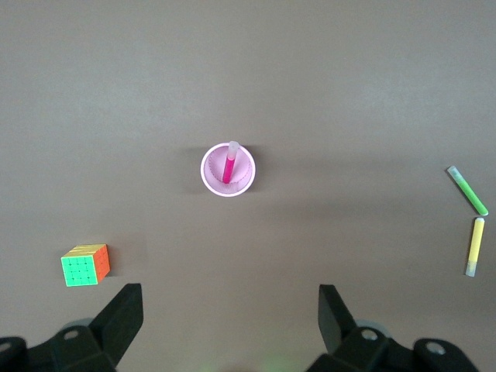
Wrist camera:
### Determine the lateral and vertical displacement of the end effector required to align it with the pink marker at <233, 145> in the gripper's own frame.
left: 0.017 m and up: 0.105 m

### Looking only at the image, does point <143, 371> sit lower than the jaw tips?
yep

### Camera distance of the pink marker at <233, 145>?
0.488 m

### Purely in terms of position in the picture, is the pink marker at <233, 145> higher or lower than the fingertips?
higher

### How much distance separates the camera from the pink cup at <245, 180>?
0.551 m

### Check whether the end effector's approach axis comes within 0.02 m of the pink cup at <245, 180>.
nope

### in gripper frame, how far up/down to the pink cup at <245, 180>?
up: 0.045 m

